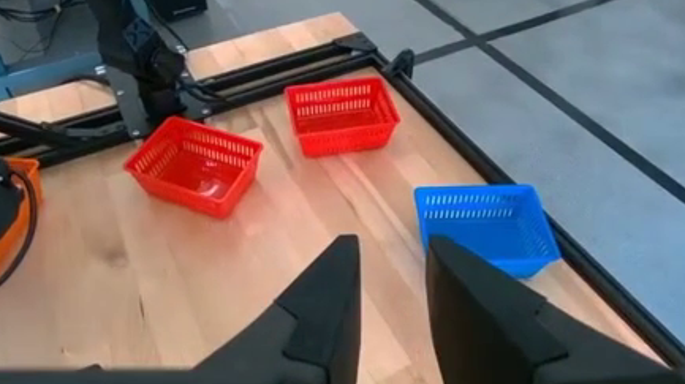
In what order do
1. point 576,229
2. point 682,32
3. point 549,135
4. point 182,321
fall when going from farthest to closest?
point 682,32, point 549,135, point 576,229, point 182,321

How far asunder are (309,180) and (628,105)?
1.854m

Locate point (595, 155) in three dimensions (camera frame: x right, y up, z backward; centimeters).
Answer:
(93.0, 13.4, -188.7)

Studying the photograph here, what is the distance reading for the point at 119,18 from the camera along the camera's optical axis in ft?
2.064

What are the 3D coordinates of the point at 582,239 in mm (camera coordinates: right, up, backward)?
(763, -150, -1640)

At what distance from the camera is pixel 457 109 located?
2.027 metres

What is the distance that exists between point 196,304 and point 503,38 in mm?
2172

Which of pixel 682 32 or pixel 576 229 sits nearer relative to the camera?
pixel 576 229

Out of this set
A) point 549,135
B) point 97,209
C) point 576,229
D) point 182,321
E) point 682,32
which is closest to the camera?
point 182,321

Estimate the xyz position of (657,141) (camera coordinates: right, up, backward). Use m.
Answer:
(1.199, 0.193, -1.950)

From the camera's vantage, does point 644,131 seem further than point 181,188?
Yes

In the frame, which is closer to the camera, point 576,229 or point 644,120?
point 576,229

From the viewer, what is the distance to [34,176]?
0.664 metres

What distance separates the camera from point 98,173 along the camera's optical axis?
2.343 ft

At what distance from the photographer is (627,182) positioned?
1805 mm

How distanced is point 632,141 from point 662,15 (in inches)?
41.13

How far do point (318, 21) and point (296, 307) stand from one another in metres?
0.971

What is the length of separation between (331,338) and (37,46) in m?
2.416

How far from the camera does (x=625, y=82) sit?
2.177 m

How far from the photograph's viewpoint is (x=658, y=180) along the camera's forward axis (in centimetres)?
181.3

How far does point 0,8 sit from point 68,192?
1931mm

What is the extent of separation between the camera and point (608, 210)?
1.722 m

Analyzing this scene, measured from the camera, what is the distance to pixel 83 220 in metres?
0.662
